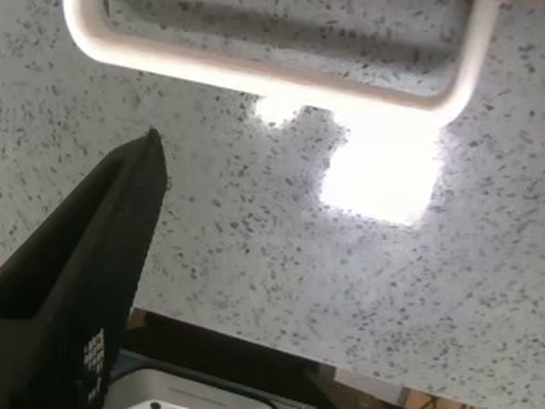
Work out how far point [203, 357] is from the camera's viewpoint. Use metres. Approx. 0.399 metres
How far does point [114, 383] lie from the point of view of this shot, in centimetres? Approx. 40.3 centimetres
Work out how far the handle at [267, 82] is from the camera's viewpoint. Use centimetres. Approx. 19.3 centimetres
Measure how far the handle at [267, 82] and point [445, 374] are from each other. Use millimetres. Approx. 186 millimetres
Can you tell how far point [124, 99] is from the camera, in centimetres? Approx. 25.4 centimetres
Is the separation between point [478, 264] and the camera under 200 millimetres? No
